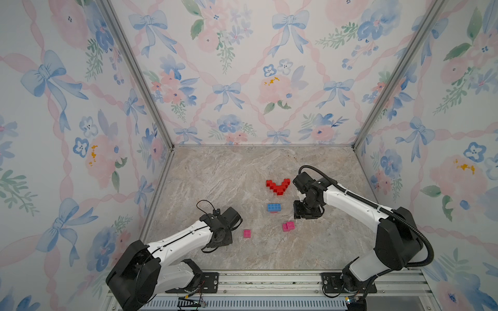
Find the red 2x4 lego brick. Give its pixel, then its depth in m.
(277, 188), 1.009 m
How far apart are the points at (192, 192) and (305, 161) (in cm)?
66.9
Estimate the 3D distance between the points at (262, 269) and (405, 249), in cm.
51.9
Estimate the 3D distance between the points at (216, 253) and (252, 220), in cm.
21.3
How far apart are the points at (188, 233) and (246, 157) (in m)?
0.697
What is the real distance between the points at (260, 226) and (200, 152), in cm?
59.7
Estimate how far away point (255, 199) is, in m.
0.995
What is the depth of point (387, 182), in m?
0.986
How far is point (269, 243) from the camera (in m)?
0.859
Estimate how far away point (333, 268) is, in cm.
79.8
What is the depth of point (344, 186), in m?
1.046
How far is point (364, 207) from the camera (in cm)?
51.0
